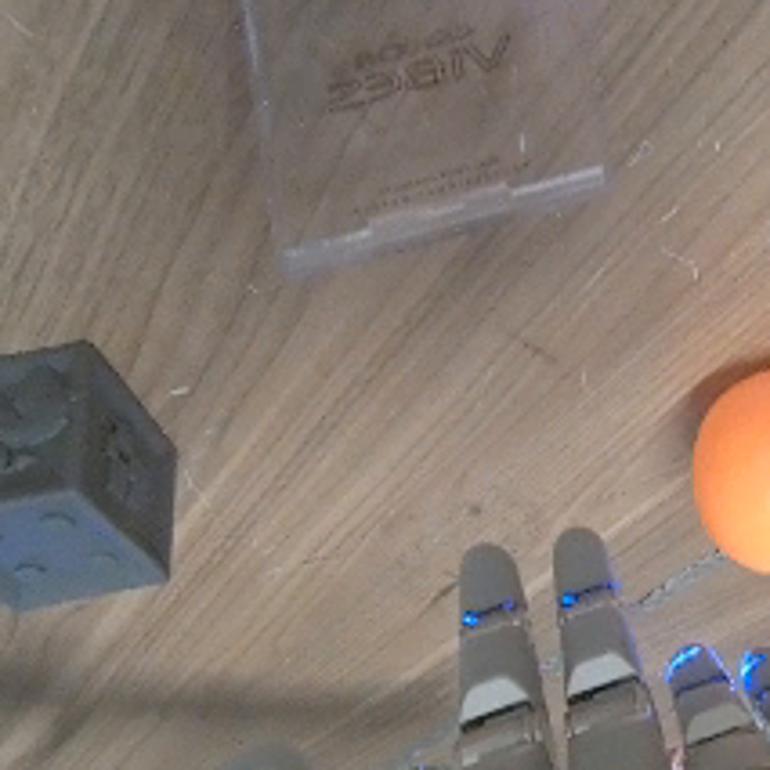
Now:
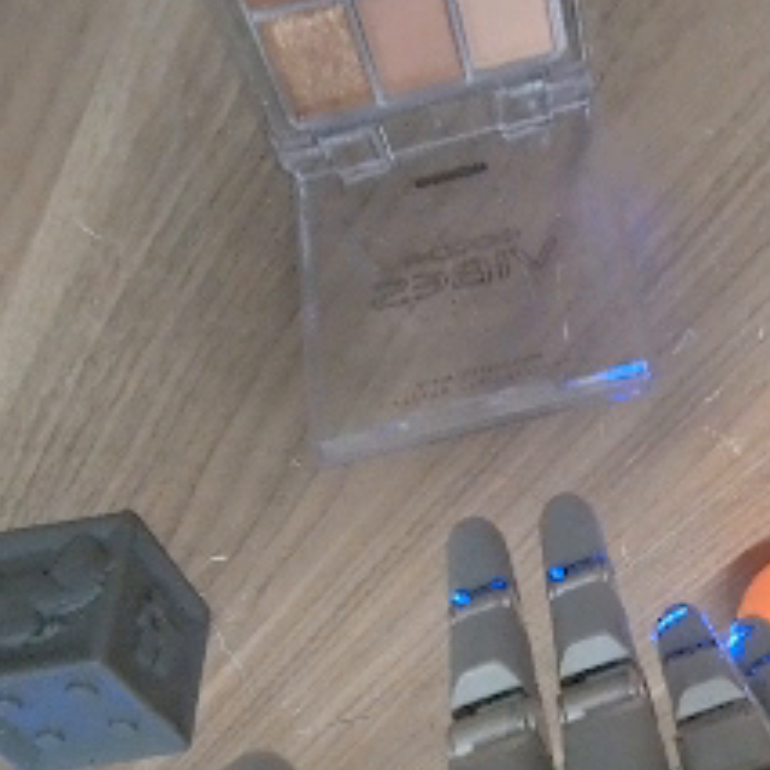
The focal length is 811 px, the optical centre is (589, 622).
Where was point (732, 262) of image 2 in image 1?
[688, 66]
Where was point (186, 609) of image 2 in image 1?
[151, 445]
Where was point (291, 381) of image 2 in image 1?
[243, 198]
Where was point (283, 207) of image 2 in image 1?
[224, 1]
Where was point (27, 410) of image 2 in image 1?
out of view
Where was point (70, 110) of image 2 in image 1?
out of view
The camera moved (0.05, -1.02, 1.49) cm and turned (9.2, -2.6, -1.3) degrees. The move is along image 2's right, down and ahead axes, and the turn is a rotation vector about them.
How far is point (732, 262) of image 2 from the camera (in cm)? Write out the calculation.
Same point in image 1: (688, 66)
Lens distortion: small, but non-square pixels can throw off triangulation
Estimated depth ≈ 22.0 cm
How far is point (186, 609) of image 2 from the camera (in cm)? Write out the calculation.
Same point in image 1: (151, 445)
Lens distortion: small, but non-square pixels can throw off triangulation
Estimated depth ≈ 28.8 cm
